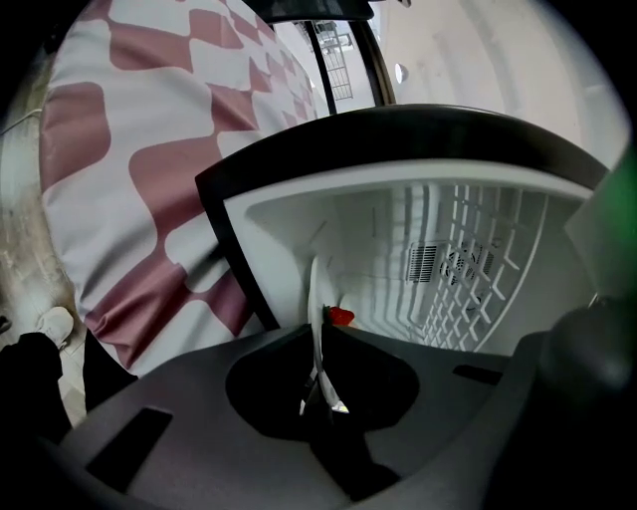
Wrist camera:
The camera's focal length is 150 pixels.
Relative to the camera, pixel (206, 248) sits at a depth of 9.6 cm.
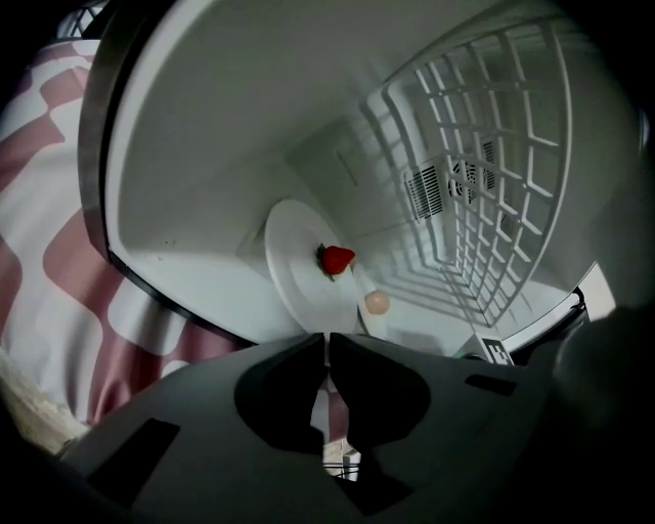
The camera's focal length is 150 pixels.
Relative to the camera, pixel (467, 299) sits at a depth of 22.5 cm.
